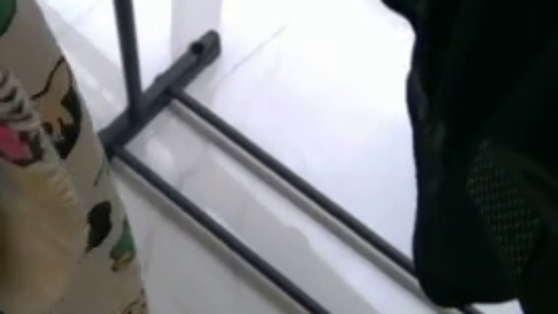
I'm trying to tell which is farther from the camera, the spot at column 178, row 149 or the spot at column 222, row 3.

Of the pair the spot at column 178, row 149 and the spot at column 222, row 3, the one farther out is the spot at column 222, row 3.

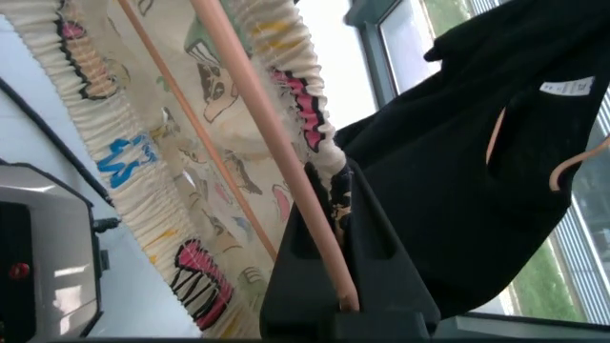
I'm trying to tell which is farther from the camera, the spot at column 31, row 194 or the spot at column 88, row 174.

Of the pair the spot at column 31, row 194 and the spot at column 88, row 174, the one farther out is the spot at column 88, row 174.

